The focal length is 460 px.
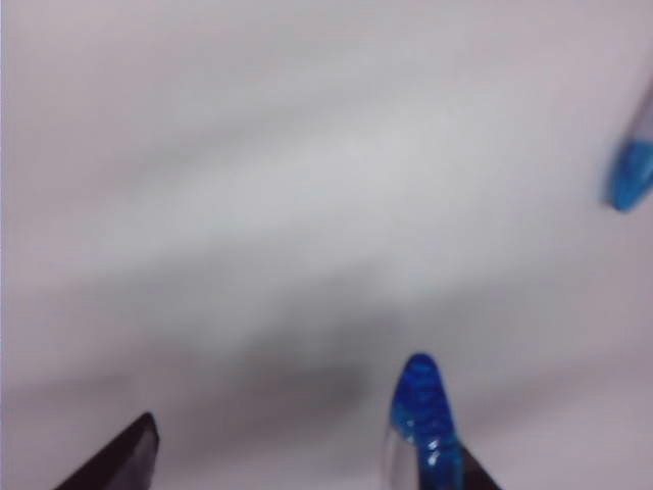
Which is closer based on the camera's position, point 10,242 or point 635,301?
point 10,242

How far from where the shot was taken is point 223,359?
4.80 inches

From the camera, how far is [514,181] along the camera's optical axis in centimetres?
11.9

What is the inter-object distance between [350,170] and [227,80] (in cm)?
3.5

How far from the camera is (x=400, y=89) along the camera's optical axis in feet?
0.361

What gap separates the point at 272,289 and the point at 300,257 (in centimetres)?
1.1

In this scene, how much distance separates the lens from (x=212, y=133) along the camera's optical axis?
10.8 centimetres

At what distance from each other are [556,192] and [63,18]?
12.3cm

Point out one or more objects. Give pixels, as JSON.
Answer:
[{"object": "cap", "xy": [420, 430]}]

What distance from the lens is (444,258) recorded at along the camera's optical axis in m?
0.122

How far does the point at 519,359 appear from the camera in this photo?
0.133 m

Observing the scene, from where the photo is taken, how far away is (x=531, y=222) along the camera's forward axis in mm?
122

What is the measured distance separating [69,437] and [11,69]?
0.298ft

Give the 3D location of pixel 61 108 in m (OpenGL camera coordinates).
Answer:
(-0.061, 0.031, -0.104)

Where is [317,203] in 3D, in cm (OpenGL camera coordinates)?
(-0.4, 1.1, -11.5)

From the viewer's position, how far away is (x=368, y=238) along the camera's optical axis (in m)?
0.118
